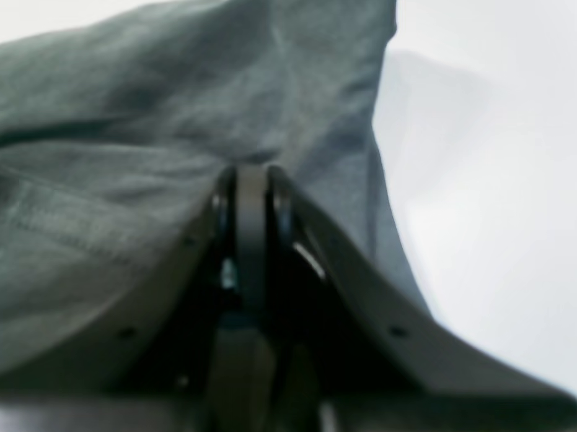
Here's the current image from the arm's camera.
please estimate depth for the spot at pixel [232, 104]
I need it in cm.
roughly 14.2 cm
Depth estimate for the spot at pixel [118, 153], please. I need it in cm.
roughly 13.6 cm
Is the spot at pixel [381, 311] further back in the scene than the spot at pixel [157, 190]?
no
What distance separates the spot at pixel [211, 247] from the camera (cm)?
roughly 8.2 cm
Looking at this photo, what's the depth of the spot at pixel [385, 299] (cm)?
roughly 6.6 cm
From the camera's point of view, is the spot at pixel [568, 419] more than 2 cm away?
yes
